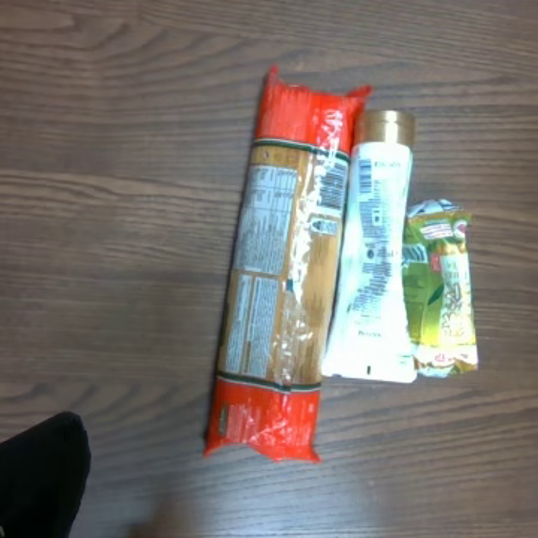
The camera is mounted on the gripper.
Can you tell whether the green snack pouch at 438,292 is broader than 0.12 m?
no
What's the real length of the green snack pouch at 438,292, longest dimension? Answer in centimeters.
13.9 cm
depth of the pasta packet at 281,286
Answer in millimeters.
361 mm
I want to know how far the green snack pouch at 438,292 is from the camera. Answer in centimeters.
37.4 cm
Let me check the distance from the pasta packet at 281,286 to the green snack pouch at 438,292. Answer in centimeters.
12.0 cm
